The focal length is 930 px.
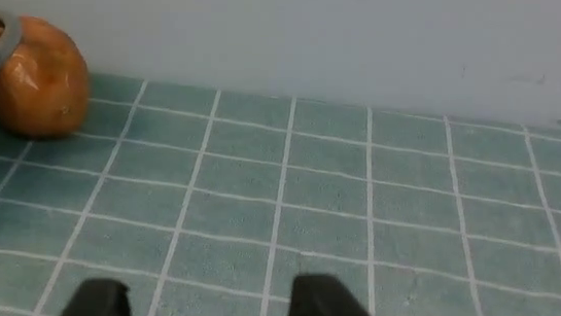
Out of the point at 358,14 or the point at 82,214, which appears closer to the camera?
the point at 82,214

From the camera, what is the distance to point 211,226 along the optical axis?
0.467m

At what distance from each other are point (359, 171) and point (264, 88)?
102 mm

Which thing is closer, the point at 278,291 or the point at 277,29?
the point at 278,291

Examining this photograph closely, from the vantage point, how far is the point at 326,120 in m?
0.579

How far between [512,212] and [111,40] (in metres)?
0.262

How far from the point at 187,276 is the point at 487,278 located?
0.142 meters

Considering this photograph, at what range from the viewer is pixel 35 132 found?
50.7cm

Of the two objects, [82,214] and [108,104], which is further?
[108,104]

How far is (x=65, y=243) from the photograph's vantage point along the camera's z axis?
1.446 feet

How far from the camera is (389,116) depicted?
593 millimetres

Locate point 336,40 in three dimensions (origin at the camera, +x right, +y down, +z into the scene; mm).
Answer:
(34, -73, 579)

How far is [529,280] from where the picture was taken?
462 mm

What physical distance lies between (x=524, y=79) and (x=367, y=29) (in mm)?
100

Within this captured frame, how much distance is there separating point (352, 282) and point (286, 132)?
0.143m

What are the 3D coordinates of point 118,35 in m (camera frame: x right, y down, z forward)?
(-0.103, -0.078, 0.585)

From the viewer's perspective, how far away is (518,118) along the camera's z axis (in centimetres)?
60.2

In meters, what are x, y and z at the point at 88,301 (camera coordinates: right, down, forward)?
(-0.022, 0.017, 0.107)

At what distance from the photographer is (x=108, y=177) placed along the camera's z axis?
496mm

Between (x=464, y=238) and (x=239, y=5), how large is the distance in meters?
0.196

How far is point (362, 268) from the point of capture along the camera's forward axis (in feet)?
1.489
